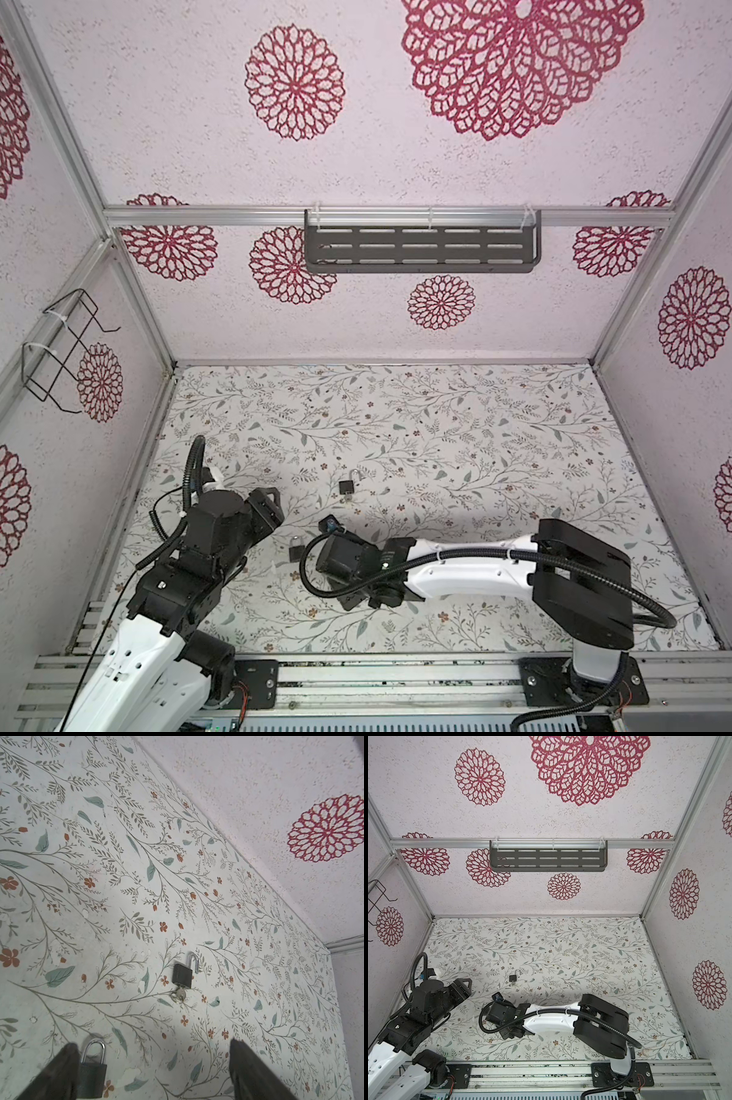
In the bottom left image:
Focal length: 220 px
Operator: how far left or right do the fingers have to go to be in line with the closed padlock seen at 95,1076
No need to be exact.
Robot: Left by 0.06m
Operator: How far in front of the end effector tip, along its axis, is the closed padlock seen at 95,1076? No need to be exact.
Robot: 0.07m
Operator: What's the tool-frame vertical offset between the gripper's line and the closed padlock seen at 95,1076? No need to be exact.
Robot: Down by 0.14m
